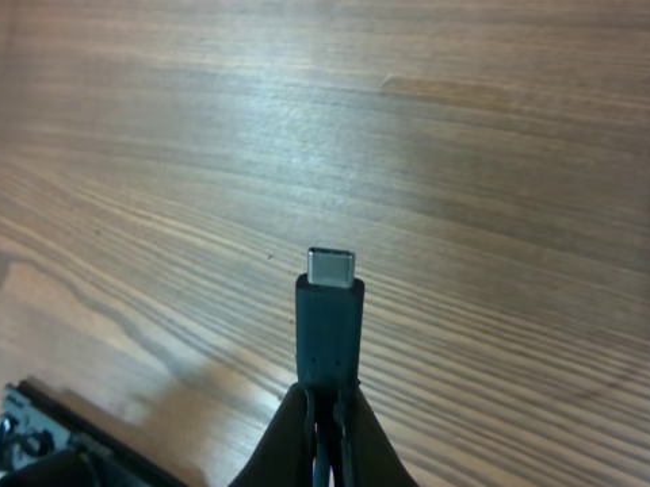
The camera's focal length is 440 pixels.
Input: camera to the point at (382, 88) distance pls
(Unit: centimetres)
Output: I'd say 31.4 centimetres.
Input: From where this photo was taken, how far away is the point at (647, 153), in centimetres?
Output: Roughly 24.6 centimetres from the viewpoint.
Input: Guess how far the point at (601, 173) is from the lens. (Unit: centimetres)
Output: 25.6 centimetres from the camera.
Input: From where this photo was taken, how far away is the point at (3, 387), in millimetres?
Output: Roughly 489 millimetres from the viewpoint.
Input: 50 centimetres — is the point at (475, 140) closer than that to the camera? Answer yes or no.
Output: yes
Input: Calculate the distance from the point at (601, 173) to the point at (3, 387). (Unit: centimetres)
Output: Straight line: 60.7 centimetres.
